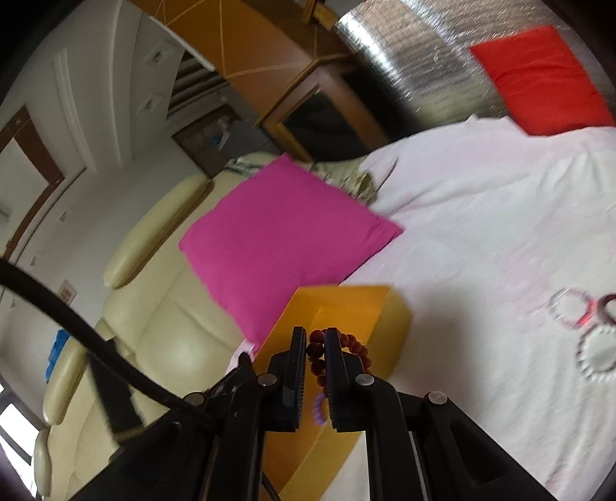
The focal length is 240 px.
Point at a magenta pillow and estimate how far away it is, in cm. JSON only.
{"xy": [285, 232], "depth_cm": 45.1}
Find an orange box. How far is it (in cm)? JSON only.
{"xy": [313, 451], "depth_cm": 17.7}
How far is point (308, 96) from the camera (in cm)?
68.5
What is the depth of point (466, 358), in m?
0.193
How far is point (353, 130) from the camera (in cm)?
74.4
